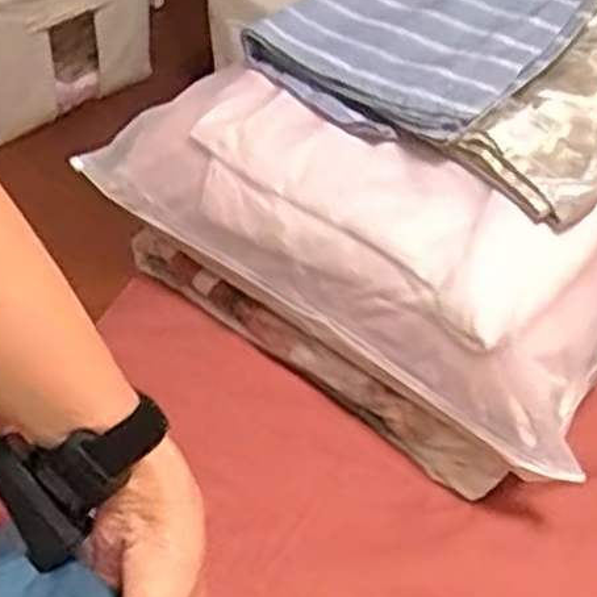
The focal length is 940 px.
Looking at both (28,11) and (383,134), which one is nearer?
(383,134)

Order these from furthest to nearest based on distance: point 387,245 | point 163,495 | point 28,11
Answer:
point 28,11 → point 387,245 → point 163,495

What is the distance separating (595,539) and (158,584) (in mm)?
350

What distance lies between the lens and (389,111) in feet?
2.289

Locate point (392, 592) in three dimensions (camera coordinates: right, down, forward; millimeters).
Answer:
(64, 200, 640)

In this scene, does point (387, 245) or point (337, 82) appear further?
point (337, 82)

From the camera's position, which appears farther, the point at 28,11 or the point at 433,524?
the point at 28,11

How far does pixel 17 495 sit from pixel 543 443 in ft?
1.083

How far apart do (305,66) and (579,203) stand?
0.242m

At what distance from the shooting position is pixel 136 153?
76.4 centimetres

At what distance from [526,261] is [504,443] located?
4.94 inches

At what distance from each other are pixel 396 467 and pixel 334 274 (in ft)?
0.507

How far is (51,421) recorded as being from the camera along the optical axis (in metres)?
0.446

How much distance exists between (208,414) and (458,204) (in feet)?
0.828

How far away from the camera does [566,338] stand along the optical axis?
64.2 centimetres

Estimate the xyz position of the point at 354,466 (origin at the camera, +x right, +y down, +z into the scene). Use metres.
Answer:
(0.042, 0.127, 0.709)

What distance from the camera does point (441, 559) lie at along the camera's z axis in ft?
2.140

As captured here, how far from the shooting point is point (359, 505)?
26.91 inches

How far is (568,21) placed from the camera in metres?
0.750

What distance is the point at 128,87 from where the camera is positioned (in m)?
1.890

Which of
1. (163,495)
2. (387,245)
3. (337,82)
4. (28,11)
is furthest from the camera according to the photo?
(28,11)

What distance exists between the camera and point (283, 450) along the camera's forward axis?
2.347 ft

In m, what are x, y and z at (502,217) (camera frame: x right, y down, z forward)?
(0.144, -0.057, 0.652)
